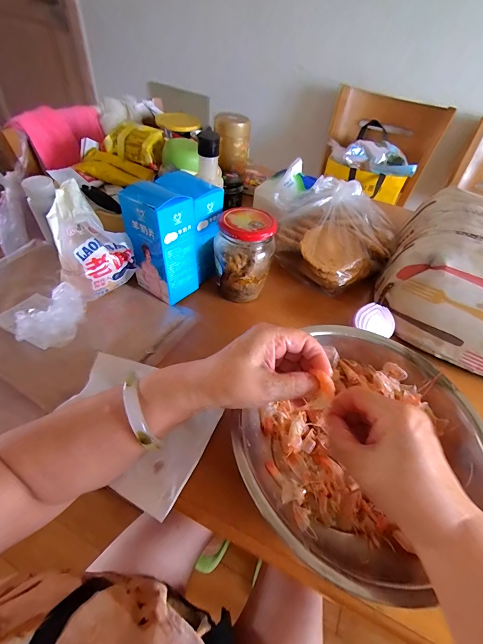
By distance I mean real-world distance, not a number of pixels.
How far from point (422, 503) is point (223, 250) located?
14.37 inches

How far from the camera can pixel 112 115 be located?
2.241ft

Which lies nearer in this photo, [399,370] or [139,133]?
[399,370]

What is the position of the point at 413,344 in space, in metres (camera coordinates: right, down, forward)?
(0.263, 0.035, 0.465)

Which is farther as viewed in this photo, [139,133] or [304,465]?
[139,133]

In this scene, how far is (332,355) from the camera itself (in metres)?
0.398

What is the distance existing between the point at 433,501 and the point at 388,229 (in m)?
0.484

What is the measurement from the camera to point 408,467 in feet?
0.692

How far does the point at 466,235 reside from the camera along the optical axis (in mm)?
469

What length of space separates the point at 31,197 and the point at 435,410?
65.8cm

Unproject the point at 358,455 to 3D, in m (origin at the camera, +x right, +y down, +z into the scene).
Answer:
(0.089, 0.102, 0.232)

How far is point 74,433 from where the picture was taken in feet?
0.907

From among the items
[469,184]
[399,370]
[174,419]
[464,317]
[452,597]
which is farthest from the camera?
[469,184]

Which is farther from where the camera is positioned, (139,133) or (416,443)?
(139,133)

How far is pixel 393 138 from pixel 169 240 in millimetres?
1166

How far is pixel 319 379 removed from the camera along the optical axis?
26.7cm

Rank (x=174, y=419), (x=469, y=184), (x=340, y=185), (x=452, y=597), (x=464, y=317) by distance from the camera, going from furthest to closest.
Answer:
(x=469, y=184)
(x=340, y=185)
(x=464, y=317)
(x=174, y=419)
(x=452, y=597)

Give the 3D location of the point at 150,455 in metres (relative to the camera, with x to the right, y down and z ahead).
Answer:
(-0.097, 0.144, 0.327)

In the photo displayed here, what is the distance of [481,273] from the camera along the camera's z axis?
0.424 m

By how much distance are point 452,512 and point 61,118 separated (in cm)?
81.2

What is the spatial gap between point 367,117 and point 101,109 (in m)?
0.930

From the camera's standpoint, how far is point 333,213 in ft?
1.787

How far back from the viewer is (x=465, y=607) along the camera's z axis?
18.0 cm
